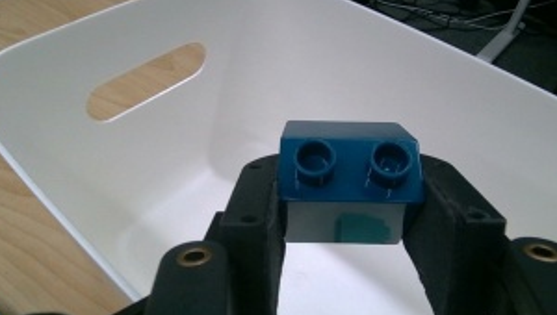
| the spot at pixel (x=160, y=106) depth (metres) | 0.264 |
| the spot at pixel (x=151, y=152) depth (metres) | 0.276 |
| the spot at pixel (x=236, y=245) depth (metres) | 0.072 |
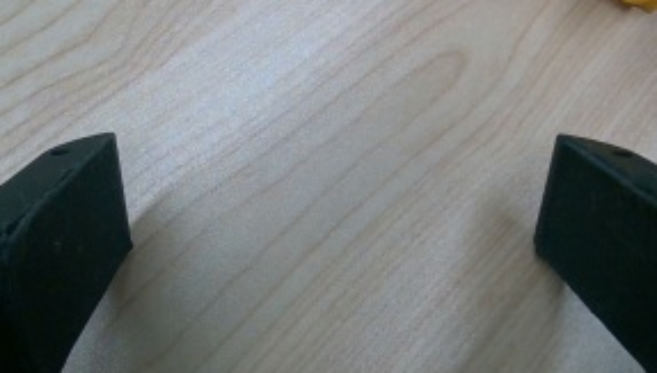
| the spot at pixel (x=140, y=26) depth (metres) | 0.117 |
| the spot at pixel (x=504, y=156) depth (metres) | 0.110 |
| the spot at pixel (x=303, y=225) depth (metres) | 0.101 |
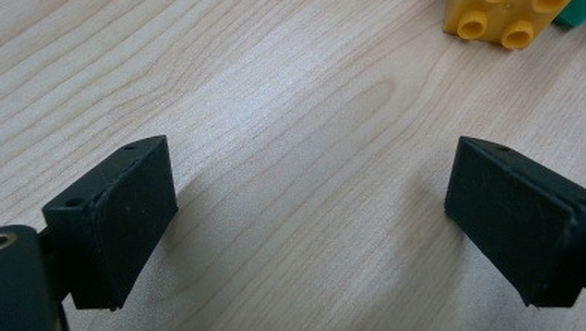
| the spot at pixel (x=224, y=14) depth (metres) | 0.130 |
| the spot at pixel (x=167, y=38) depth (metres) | 0.125 |
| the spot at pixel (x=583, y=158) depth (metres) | 0.108 |
